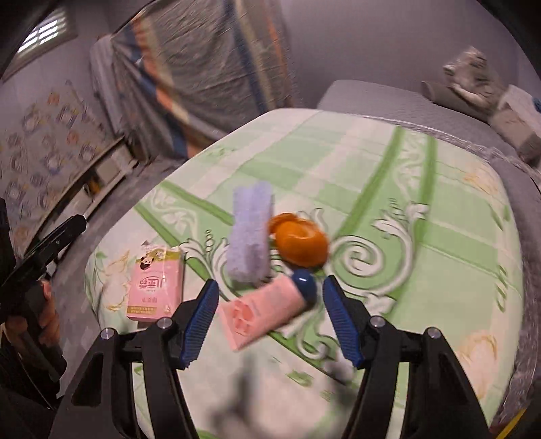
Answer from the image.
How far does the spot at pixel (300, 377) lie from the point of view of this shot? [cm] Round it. It's roughly 14 cm from the lens.
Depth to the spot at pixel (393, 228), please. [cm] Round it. It's about 23 cm away.
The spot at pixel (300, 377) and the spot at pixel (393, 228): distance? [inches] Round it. Roughly 8 in in a straight line.
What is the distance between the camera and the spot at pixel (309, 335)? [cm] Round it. Its depth is about 17 cm.
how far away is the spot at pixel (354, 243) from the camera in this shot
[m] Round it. 0.23 m.
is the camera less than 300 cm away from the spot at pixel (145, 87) yes
